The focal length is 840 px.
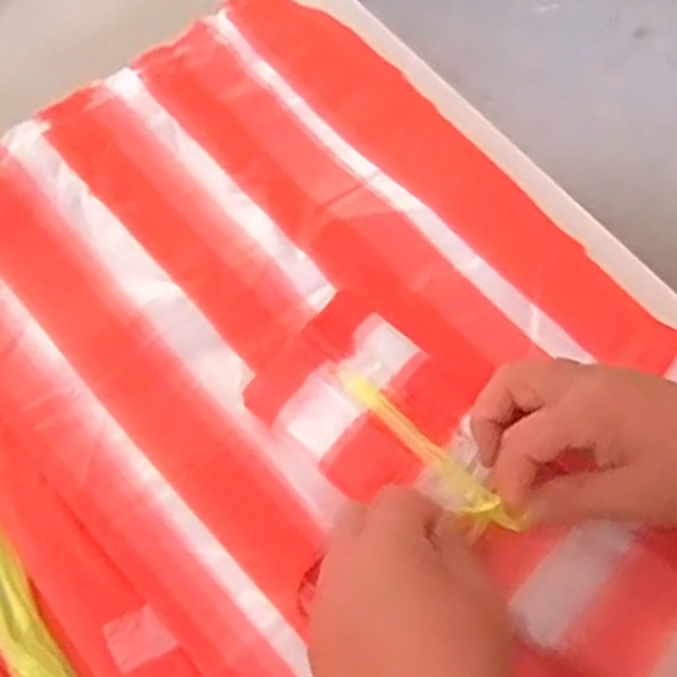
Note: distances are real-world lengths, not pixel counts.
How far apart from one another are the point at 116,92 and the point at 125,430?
0.231 m

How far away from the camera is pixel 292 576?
0.430 meters

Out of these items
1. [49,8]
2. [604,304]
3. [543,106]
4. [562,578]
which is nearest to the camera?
[562,578]

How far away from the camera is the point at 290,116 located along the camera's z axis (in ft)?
1.895

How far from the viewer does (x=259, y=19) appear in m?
0.602

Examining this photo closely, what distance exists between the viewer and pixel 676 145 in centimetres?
117.4

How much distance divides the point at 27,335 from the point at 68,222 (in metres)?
0.076

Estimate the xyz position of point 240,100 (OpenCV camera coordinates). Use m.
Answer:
(-0.062, -0.149, 0.584)

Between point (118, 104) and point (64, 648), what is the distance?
0.340 metres

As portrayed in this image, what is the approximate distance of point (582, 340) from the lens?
1.592ft

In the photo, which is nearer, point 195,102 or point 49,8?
point 195,102

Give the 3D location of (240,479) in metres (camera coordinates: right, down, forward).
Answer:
(-0.054, 0.081, 0.463)

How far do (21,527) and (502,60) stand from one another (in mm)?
1026

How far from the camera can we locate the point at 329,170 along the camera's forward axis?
1.823 ft

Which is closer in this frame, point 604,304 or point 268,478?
point 268,478

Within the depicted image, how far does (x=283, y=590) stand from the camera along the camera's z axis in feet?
1.396

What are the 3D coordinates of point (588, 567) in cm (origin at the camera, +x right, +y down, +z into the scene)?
(12.5, 11.5, 39.9)

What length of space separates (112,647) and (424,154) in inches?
14.02

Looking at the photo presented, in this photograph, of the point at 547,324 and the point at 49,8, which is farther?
the point at 49,8

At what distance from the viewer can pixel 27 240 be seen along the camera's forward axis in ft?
1.748

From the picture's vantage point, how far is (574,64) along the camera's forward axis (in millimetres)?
1239

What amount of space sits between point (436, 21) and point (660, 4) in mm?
322

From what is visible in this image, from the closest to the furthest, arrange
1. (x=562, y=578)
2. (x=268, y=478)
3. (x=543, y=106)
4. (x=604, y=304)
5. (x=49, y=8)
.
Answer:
(x=562, y=578) < (x=268, y=478) < (x=604, y=304) < (x=49, y=8) < (x=543, y=106)
